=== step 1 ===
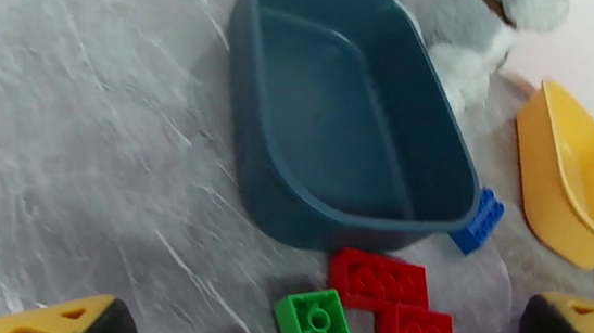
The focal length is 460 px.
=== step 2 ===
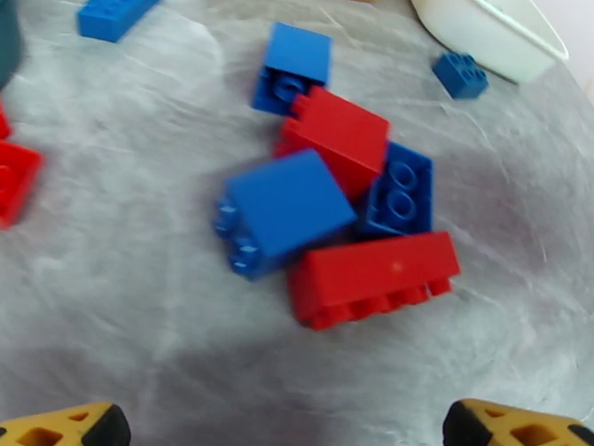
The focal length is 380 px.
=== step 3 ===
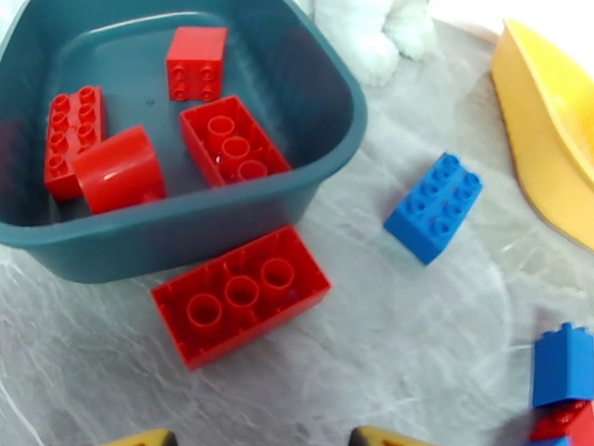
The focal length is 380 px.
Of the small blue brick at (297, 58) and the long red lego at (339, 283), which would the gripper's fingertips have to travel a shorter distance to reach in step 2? long red lego
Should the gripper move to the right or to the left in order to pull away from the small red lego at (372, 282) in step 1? left
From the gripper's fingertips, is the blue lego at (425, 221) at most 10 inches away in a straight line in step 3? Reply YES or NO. YES
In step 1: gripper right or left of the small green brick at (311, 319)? right
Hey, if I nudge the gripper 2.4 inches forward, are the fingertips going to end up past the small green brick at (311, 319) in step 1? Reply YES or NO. NO
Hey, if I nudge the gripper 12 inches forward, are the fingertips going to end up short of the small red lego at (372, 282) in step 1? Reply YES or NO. NO
